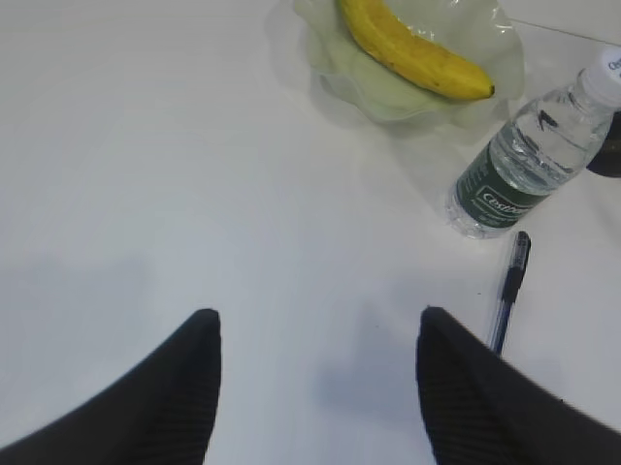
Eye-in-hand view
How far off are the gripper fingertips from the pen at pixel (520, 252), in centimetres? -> 33.4cm
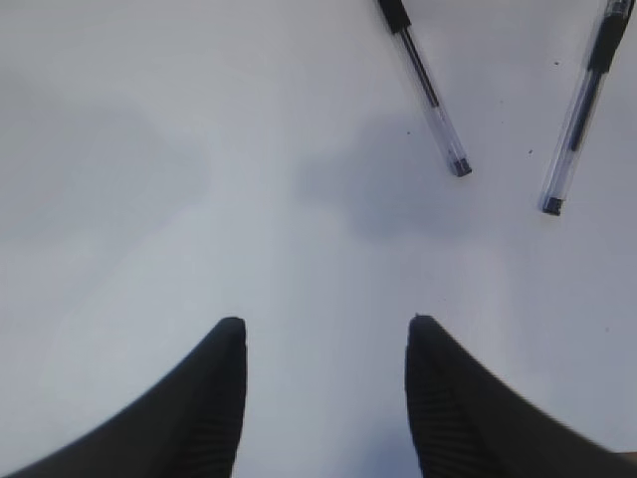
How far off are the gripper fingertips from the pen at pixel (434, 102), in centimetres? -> 18.2cm
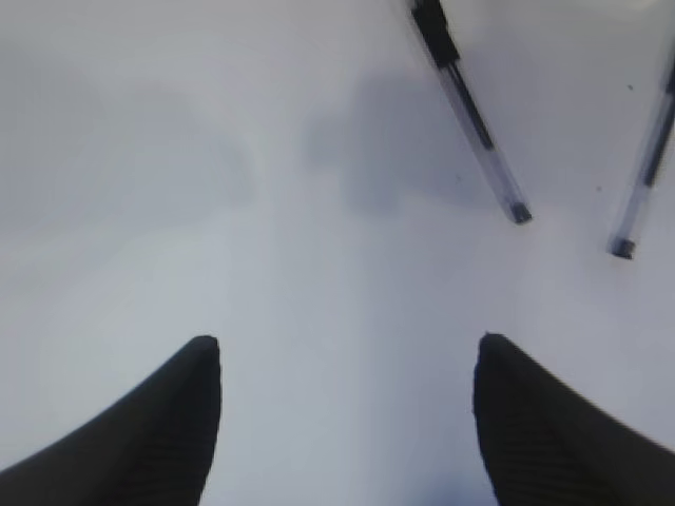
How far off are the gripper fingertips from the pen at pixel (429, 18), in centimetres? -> 17.5cm
